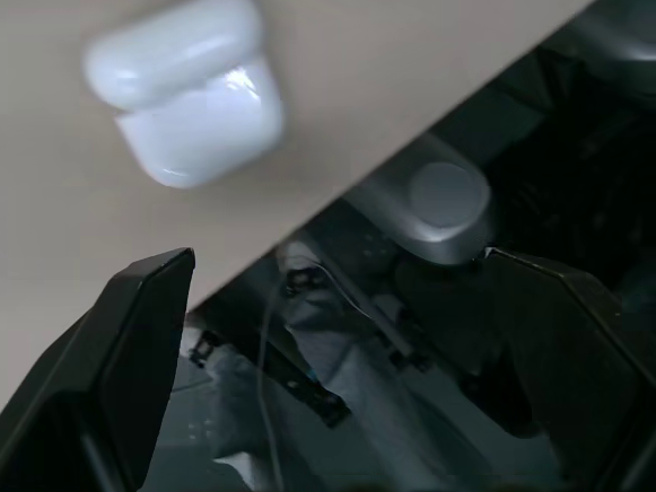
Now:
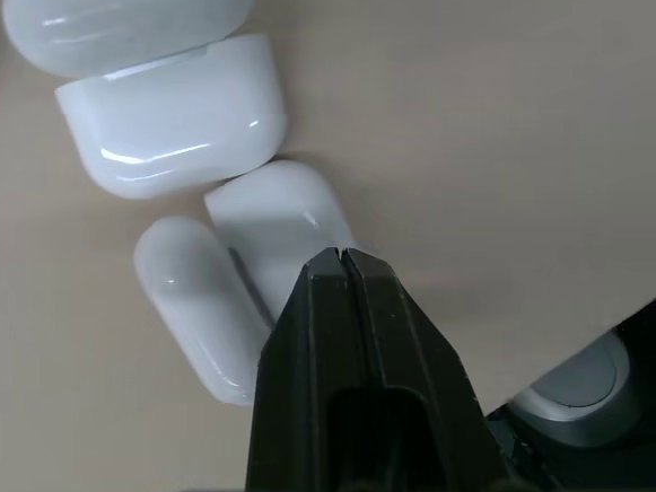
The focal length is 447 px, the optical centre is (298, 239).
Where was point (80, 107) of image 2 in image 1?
moved
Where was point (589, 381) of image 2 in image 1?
[472, 219]
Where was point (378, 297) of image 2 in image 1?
on the gripper
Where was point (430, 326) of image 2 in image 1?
on the gripper
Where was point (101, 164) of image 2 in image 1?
moved
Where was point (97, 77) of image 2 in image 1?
moved
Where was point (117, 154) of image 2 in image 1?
moved
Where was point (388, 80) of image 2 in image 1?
out of view
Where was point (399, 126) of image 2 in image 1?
out of view
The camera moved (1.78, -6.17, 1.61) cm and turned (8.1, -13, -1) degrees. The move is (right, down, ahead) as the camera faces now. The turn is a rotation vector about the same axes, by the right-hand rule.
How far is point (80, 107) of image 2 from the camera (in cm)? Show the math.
In image 1: it moved, so can't triangulate
Estimated depth ~ 9.4 cm
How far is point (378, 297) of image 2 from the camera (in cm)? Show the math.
In image 1: it moves with the camera, so can't triangulate
Estimated depth ~ 7.5 cm
